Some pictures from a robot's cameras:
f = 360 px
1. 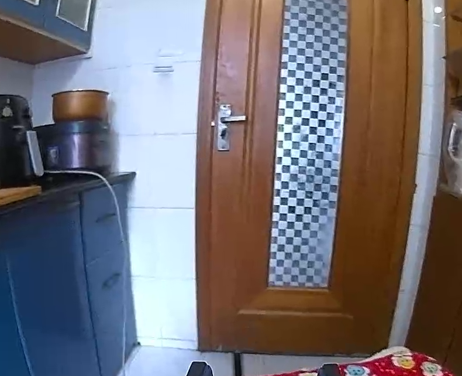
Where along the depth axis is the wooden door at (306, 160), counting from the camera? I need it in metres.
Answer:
1.38
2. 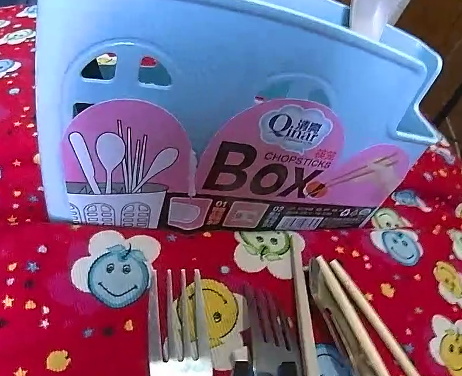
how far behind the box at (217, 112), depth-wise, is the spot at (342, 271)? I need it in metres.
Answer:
0.04
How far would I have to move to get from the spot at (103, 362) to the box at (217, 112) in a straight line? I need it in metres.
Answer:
0.10
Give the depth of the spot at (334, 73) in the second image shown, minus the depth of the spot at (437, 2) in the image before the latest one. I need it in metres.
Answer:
-1.08
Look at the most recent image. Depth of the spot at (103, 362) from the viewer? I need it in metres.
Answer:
0.11
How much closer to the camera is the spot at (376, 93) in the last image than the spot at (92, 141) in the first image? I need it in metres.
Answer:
1.11
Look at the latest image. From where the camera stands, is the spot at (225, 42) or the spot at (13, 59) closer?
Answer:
spot at (225, 42)
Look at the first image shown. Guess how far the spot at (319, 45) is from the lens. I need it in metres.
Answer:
1.33
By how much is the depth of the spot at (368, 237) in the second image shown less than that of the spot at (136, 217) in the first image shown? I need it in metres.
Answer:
1.27
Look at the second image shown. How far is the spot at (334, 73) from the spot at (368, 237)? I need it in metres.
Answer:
0.11
